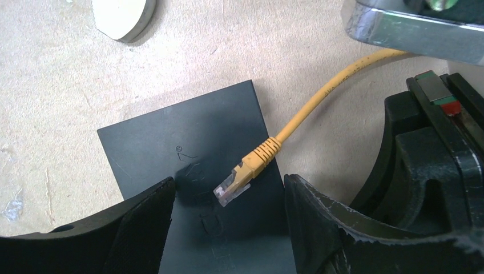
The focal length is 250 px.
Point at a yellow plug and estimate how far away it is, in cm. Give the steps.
Position in the image: (257, 159)
Opposite edges: (220, 201), (276, 139)
Size in the image = √((276 - 220)² + (201 - 139)²) = 84 px
Physical size ≈ 4.6 cm
Depth = focal length · physical size / size in the image = 250 · 4.6 / 84 = 13.7 cm
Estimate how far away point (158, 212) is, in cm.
11.0
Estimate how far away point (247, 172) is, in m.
0.130
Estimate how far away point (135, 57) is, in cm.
16.3
